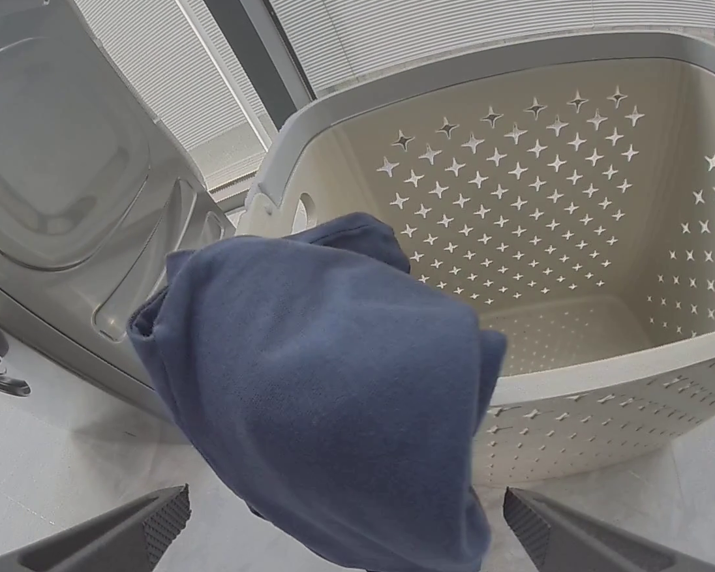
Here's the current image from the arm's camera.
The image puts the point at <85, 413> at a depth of 0.417 meters.
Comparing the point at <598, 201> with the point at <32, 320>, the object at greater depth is the point at <598, 201>.
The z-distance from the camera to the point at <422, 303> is 0.104 meters.
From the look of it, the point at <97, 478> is 0.523 meters from the camera.
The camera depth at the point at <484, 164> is 0.304 meters.
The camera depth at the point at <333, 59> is 0.750 meters.
